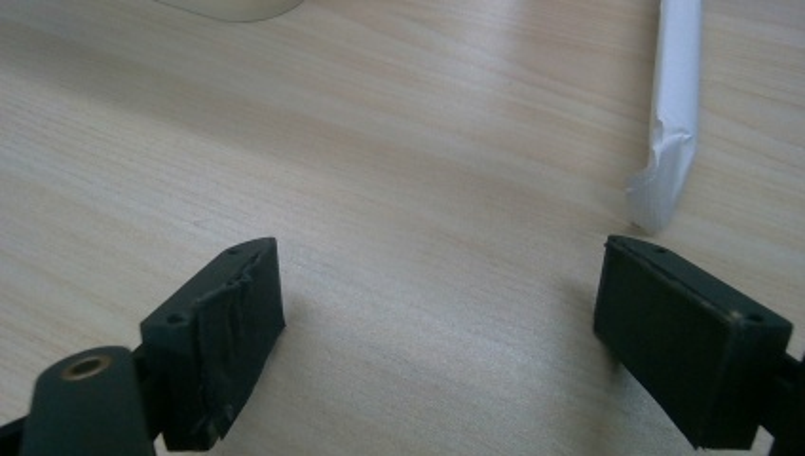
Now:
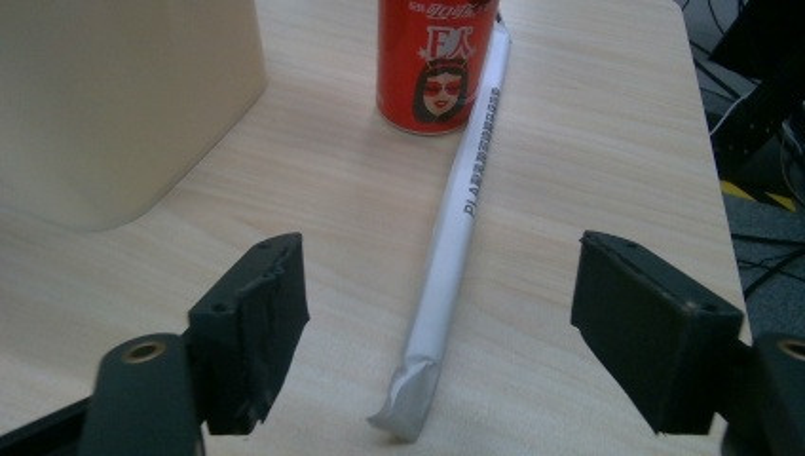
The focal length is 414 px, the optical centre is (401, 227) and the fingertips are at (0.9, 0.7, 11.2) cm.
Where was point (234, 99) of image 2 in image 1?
out of view
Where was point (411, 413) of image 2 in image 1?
[666, 190]
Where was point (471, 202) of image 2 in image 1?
out of view
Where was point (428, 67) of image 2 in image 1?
out of view
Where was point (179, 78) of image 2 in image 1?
out of view
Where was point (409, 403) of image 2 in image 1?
[667, 175]
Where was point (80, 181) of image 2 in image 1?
out of view
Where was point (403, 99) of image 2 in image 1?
out of view
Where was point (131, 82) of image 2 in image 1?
out of view
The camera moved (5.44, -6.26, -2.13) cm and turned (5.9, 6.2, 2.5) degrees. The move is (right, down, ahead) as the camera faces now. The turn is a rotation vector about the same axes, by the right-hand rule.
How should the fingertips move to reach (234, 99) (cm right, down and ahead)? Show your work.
In image 1: out of view, so can't triangulate
Estimated depth ≈ 21.8 cm
Right of the camera = (x − centre x) × depth ÷ focal length = (234 − 401) × 21.8 ÷ 414 = -8.8 cm
Down from the camera = (y − centre y) × depth ÷ focal length = (99 − 227) × 21.8 ÷ 414 = -6.7 cm
Offset = (right, down, depth) − fingertips = (-8.8, -6.7, 21.8) − (0.9, 0.7, 11.2) = (-9.7, -7.4, 10.6) cm
Between the fingers? no
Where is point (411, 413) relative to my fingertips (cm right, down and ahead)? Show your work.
In image 1: (666, 190)
Lens distortion: small
Without the rotation = (666, 190) rotated by (-5.9, -6.2, -2.5) degrees = (605, 224)
Disparity in x = 605 − 411 = 194 px
Pixels from centre = 605 − 401 = 204 px
Depth = (focal length × move right − pixels from centre × move ahead) ÷ disparity = (414 × 5.44 − 204 × (-2.13)) ÷ 194 = (2252.16 − (-434.52)) ÷ 194 = 2686.68 ÷ 194 = 13.8 cm
Right of the camera = (x − centre x) × depth ÷ focal length = (411 − 401) × 13.8 ÷ 414 = 0.3 cm
Down from the camera = (y − centre y) × depth ÷ focal length = (413 − 227) × 13.8 ÷ 414 = 6.2 cm
Offset = (right, down, depth) − fingertips = (0.3, 6.2, 13.8) − (0.9, 0.7, 11.2) = (-0.6, 5.5, 2.6) cm
Between the fingers? no
